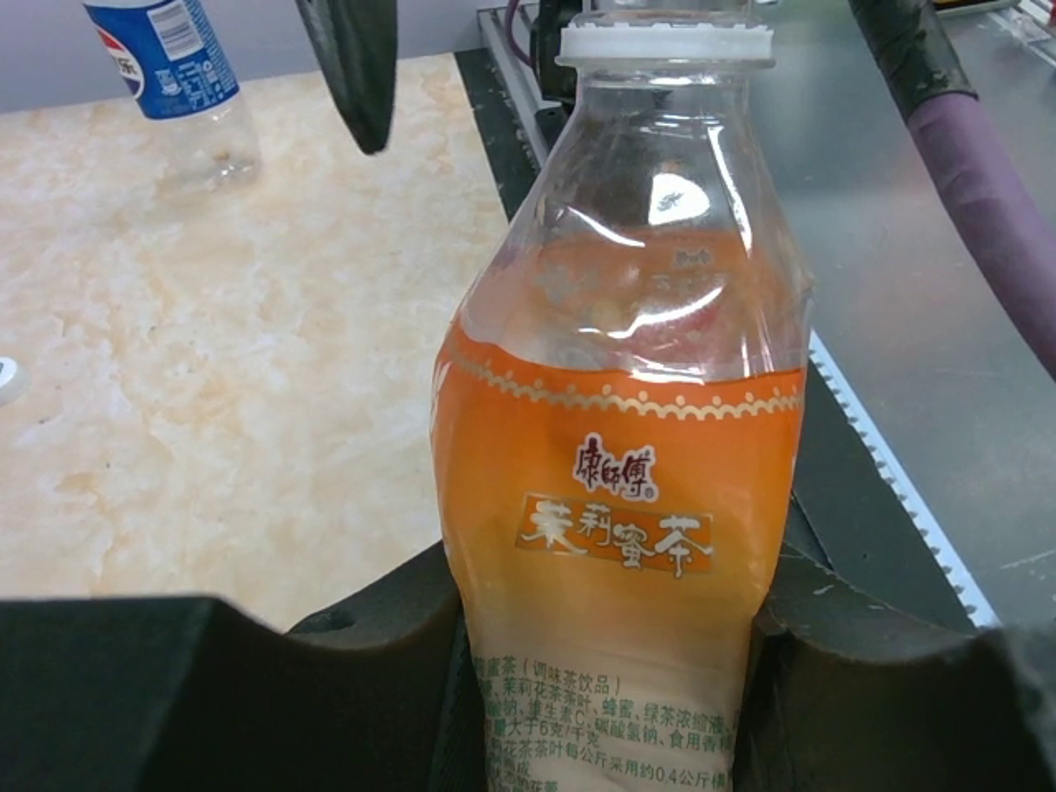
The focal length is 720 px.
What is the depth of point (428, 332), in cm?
46.4
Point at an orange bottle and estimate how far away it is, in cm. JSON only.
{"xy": [622, 362], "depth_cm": 8.3}
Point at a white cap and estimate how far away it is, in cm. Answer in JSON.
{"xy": [612, 40], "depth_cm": 9.2}
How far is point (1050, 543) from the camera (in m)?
0.371
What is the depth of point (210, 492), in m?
0.391
